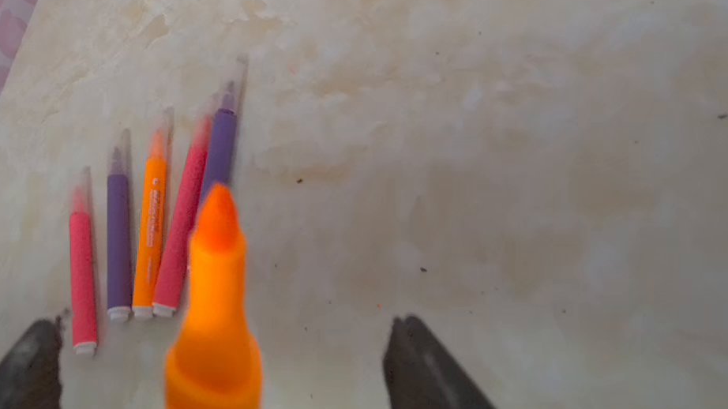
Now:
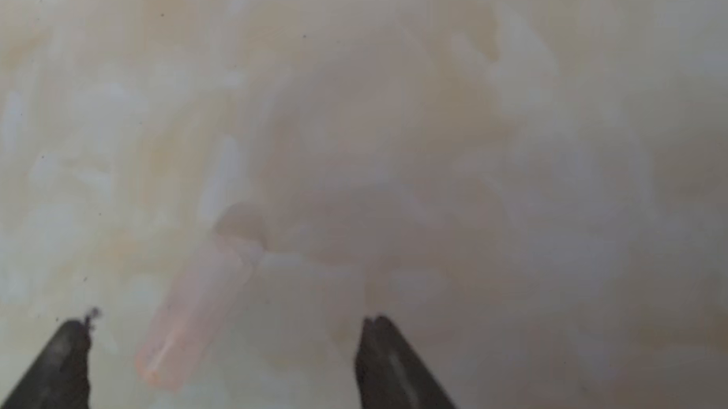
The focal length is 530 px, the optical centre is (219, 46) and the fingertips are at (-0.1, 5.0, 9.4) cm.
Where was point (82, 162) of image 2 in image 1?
[698, 337]
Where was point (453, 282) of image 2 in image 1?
out of view
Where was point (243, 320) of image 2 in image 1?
out of view
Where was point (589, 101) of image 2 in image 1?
out of view
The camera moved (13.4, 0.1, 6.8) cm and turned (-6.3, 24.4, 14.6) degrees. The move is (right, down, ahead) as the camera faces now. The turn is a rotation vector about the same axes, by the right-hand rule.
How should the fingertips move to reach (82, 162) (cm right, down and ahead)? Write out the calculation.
In image 1: (698, 337)
Lens distortion: small
With the camera's turn undone = (698, 337) rotated by (6.3, -24.4, -14.6) degrees = (413, 138)
Parallax in x = 413 − 82 = 331 px
Pixels from centre = 413 − 219 = 194 px
Depth = (focal length × move right − pixels from centre × move ahead) / parallax = (530 × 13.4 − 194 × 6.8) / 331 = (7102 − 1319.2) / 331 = 5782.8 / 331 = 17.5 cm
Right of the camera ≈ -4.5 cm
Down from the camera ≈ 3.6 cm
From the fingertips = (right, down, depth) − fingertips = (-4.5, 3.6, 17.5) − (-0.1, 5.0, 9.4) = (-4.4, -1.4, 8.1) cm
Between the fingers? no
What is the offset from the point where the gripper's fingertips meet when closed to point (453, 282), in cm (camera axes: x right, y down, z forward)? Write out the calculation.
In image 1: out of view, so can't triangulate
Depth ≈ 12.5 cm
Right of the camera ≈ 5.5 cm
Down from the camera ≈ 5.2 cm
From the fingertips = (right, down, depth) − fingertips = (5.5, 5.2, 12.5) − (-0.1, 5.0, 9.4) = (5.6, 0.2, 3.1) cm
Between the fingers? no
